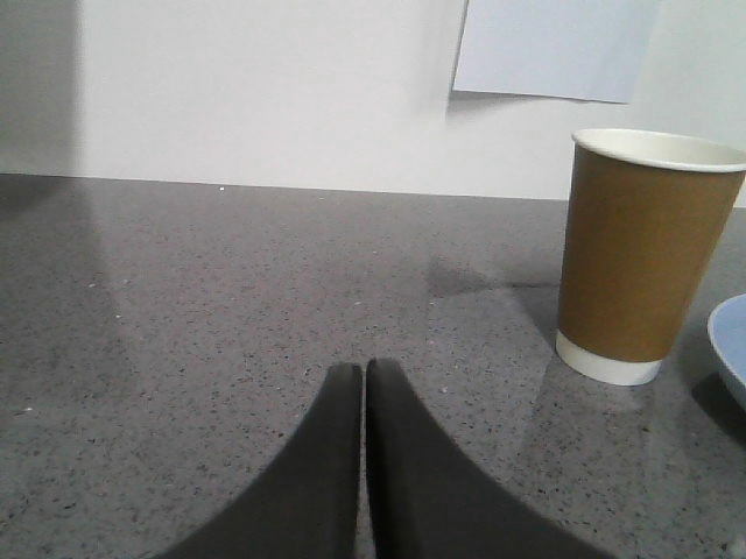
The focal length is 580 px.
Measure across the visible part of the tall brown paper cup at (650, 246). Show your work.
Physical span: about 14.4 cm
Edge pixels: (638, 385), (661, 133)
Span in pixels = sqrt((661 - 638)^2 + (385 - 133)^2) = 253 px
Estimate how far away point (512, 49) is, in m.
0.592
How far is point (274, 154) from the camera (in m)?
0.637
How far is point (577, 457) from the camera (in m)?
0.259
